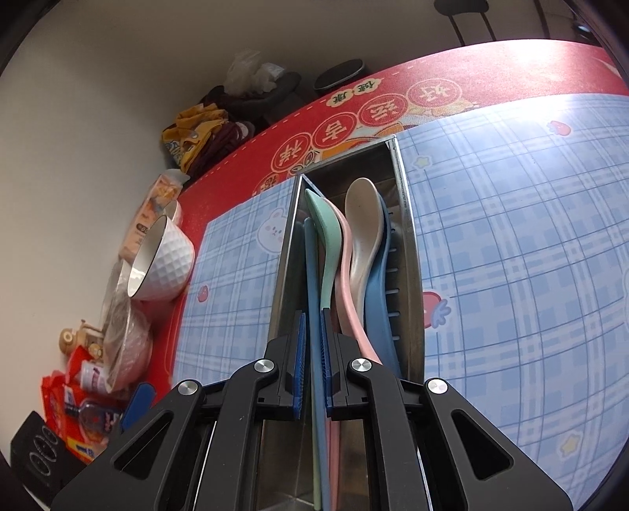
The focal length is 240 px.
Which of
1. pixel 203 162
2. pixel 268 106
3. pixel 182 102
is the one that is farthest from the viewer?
pixel 182 102

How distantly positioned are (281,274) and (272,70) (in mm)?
867

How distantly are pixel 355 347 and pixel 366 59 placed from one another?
1.138 m

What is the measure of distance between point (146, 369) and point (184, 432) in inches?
15.93

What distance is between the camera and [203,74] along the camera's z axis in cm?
80.8

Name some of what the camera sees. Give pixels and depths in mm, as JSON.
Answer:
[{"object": "pink spoon", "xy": [344, 267], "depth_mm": 151}, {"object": "long open metal box", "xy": [409, 236], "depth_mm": 124}, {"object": "green spoon", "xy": [326, 236], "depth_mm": 159}, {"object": "wider blue utensil", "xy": [379, 295], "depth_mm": 143}, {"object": "thin blue utensil handle", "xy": [312, 267], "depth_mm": 158}, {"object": "beige spoon", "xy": [363, 220], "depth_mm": 165}]

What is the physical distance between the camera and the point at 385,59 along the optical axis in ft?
2.419

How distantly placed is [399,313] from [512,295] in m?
0.076

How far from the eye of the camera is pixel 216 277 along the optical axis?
297mm

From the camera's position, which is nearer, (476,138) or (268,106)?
(476,138)

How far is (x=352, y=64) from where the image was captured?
0.721 m

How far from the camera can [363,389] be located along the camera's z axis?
0.070 metres

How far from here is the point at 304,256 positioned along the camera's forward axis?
0.181 metres

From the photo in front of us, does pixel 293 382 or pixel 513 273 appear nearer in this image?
pixel 293 382

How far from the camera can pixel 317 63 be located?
79.6cm

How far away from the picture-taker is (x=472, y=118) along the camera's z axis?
0.168 m

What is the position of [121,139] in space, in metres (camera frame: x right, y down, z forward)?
(-0.665, -0.432, 0.583)

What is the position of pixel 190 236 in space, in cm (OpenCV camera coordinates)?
(-22.4, -4.7, 41.6)
